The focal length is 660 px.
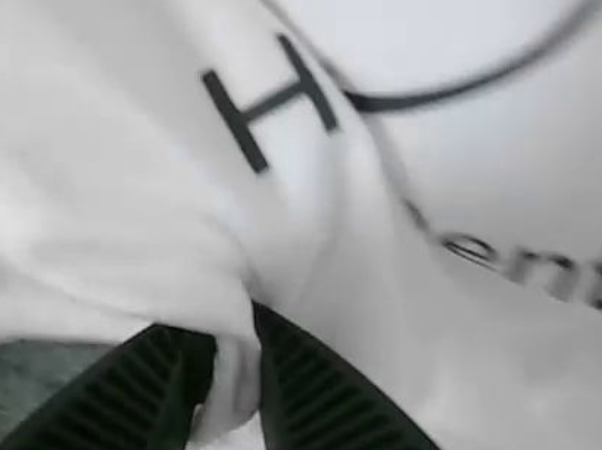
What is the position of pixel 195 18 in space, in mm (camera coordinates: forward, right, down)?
(129, -21, -41)

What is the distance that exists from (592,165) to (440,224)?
3.5 cm

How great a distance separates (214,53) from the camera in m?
0.131

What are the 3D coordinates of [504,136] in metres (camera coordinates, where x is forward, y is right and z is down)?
(0.145, 0.044, -0.019)

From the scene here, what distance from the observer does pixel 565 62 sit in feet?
0.448

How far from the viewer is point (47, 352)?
18.9 cm

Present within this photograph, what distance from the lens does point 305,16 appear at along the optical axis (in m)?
0.133

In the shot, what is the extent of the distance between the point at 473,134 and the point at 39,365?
137 mm

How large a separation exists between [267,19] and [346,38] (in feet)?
0.055

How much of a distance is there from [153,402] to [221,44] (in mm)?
70

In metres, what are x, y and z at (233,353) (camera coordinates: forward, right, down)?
(0.126, -0.013, 0.024)

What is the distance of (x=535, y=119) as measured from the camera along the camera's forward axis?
14.3 cm

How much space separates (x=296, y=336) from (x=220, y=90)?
5.2cm

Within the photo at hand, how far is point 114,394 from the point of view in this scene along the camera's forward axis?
100mm

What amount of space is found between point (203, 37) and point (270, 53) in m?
0.014

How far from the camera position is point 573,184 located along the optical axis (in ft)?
0.495

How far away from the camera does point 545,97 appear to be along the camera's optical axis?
141 mm

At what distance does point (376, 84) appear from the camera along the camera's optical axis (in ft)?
0.458
